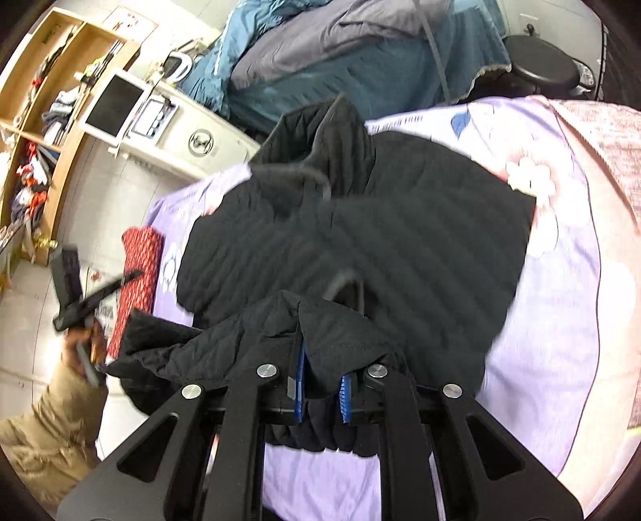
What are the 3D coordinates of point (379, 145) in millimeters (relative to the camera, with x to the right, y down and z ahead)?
(79, -147, 285)

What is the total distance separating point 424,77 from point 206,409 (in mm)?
791

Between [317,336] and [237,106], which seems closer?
[317,336]

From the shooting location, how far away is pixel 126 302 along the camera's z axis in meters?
0.67

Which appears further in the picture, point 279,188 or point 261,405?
point 279,188

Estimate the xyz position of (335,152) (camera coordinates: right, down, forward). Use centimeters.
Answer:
(2.0, -12.3, 26.6)

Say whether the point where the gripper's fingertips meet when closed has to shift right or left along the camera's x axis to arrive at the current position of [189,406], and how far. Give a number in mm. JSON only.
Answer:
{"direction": "left", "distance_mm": 39}

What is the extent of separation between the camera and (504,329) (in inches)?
6.89

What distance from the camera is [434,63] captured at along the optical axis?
0.44 metres

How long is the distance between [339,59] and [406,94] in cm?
23.4

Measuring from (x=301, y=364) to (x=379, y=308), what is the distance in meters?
0.14

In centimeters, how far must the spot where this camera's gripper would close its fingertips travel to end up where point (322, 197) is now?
16.5

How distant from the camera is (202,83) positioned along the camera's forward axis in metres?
1.07

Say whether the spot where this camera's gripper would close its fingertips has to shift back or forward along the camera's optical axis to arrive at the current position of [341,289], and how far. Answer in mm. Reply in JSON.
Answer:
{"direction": "forward", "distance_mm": 67}

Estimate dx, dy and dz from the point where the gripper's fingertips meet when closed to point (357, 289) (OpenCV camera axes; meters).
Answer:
(0.031, -0.013, 0.069)

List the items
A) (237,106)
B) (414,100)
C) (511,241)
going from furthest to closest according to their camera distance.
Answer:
1. (237,106)
2. (414,100)
3. (511,241)

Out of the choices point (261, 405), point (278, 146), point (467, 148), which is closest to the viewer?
point (261, 405)

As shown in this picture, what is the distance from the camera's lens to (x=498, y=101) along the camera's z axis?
214 millimetres

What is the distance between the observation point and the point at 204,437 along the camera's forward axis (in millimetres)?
55

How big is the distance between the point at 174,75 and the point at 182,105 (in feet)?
2.08

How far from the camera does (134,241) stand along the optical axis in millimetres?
689

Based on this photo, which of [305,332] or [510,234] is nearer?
[305,332]

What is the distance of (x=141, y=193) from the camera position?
116.2cm

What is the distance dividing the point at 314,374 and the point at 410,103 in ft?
2.71

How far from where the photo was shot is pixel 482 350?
0.528ft

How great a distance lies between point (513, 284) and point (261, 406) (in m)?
0.21

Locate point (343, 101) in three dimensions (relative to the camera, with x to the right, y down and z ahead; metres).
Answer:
(0.034, -0.214, 0.283)
